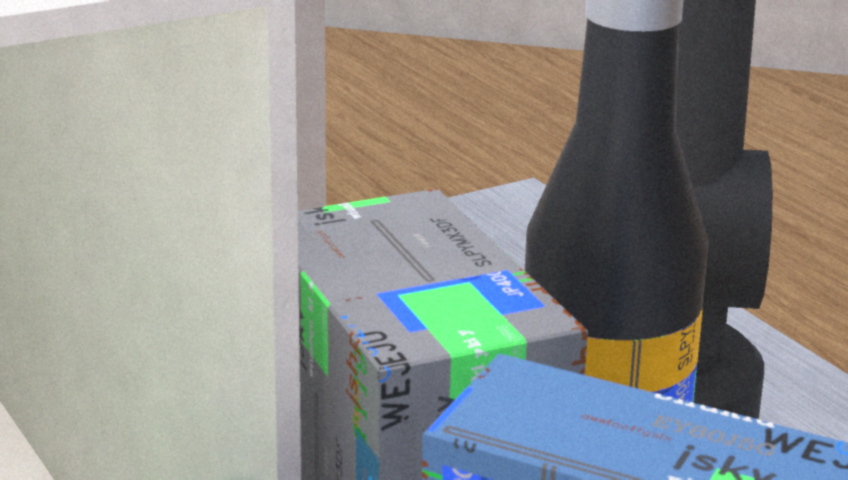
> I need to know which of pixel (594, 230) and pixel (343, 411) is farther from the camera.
Pixel (594, 230).
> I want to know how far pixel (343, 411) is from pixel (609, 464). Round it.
0.12 meters.
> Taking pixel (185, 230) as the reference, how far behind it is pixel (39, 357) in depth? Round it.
0.17 meters.
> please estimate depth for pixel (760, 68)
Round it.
3.78 meters.
